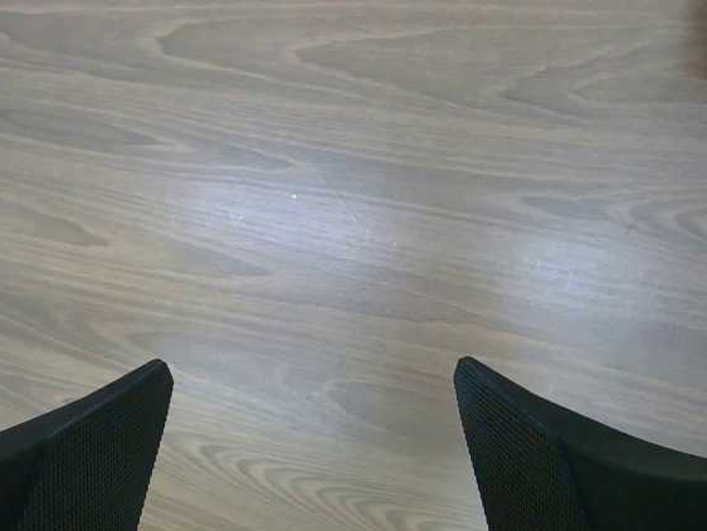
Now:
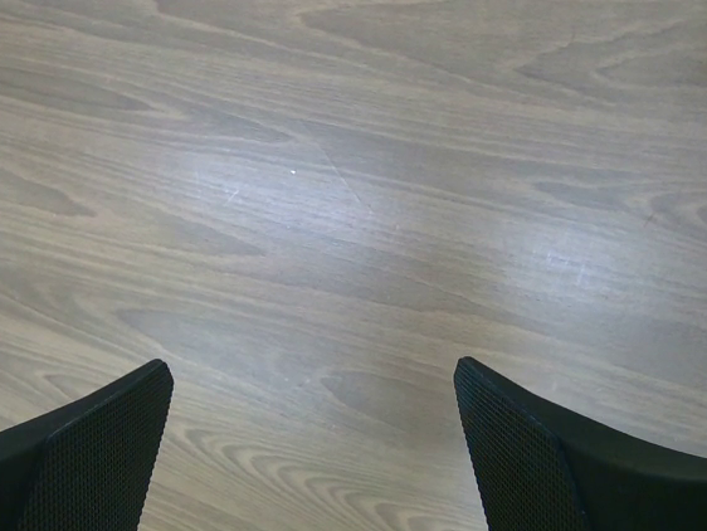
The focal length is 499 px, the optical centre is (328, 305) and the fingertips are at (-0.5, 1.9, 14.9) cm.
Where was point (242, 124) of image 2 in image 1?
[245, 153]
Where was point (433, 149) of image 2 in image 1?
[424, 169]
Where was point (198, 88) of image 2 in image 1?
[202, 122]
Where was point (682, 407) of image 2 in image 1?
[673, 403]
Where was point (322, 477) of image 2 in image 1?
[332, 486]
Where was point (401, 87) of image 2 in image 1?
[392, 114]
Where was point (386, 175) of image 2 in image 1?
[382, 196]
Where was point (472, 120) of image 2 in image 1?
[460, 141]
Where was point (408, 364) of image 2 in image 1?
[410, 373]
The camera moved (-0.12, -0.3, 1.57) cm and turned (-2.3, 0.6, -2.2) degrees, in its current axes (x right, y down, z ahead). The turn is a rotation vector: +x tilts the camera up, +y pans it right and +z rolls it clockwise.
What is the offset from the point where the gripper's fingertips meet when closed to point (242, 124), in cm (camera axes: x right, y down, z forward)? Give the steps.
Match in image 1: (245, 153)
Lens distortion: small
Without the rotation = (245, 153) rotated by (2.3, -0.6, 2.2) degrees = (245, 127)
Parallax in x = 245 - 242 = 3 px, too small to triangulate
Depth ≈ 31.1 cm
Right of the camera = (x - centre x) · depth / focal length = (242 - 328) · 31.1 / 499 = -5.4 cm
Down from the camera = (y - centre y) · depth / focal length = (124 - 305) · 31.1 / 499 = -11.3 cm
Offset = (right, down, depth) - fingertips = (-5.4, -11.3, 31.1) - (-0.5, 1.9, 14.9) = (-4.9, -13.2, 16.2) cm
Between the fingers? no
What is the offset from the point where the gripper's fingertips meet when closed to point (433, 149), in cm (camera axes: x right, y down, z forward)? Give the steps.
Match in image 1: (424, 169)
Lens distortion: small
Without the rotation = (424, 169) rotated by (2.3, -0.6, 2.2) degrees = (425, 151)
Parallax in x = 425 - 433 = -8 px, too small to triangulate
Depth ≈ 28.1 cm
Right of the camera = (x - centre x) · depth / focal length = (433 - 328) · 28.1 / 499 = 5.9 cm
Down from the camera = (y - centre y) · depth / focal length = (149 - 305) · 28.1 / 499 = -8.8 cm
Offset = (right, down, depth) - fingertips = (5.9, -8.8, 28.1) - (-0.5, 1.9, 14.9) = (6.4, -10.7, 13.2) cm
Between the fingers? no
